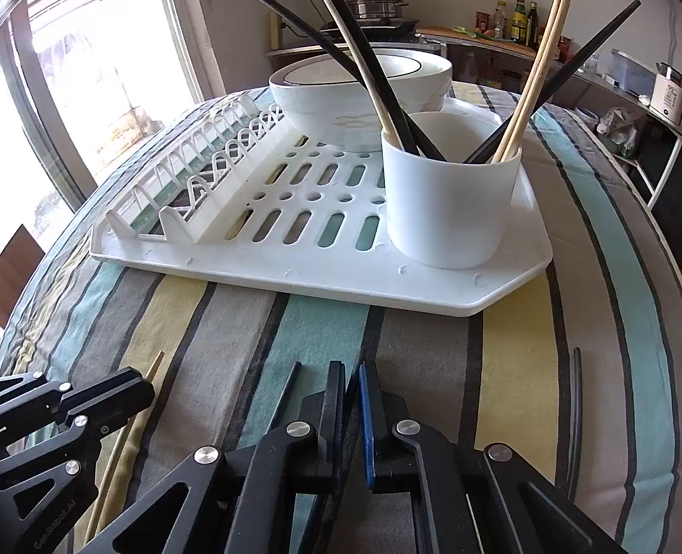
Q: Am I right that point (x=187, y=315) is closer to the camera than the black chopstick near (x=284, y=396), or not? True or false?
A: False
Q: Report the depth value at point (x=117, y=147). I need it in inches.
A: Point (x=117, y=147) sits about 98.4 inches away.
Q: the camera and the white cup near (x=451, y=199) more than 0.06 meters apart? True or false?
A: True
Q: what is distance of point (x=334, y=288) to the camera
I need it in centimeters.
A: Approximately 14.0 centimeters.
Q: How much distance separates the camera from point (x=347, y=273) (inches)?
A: Around 5.8 inches.
